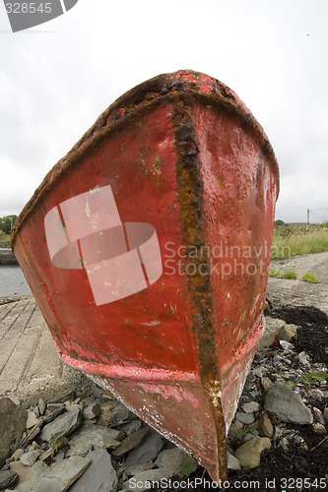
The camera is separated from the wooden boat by 113.7 centimeters.
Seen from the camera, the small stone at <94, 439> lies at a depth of 158.5 centimeters.
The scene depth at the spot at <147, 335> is 124.5 centimeters.
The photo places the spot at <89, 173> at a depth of 119.4 centimeters.
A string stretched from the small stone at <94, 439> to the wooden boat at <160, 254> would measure 108.7 centimeters.
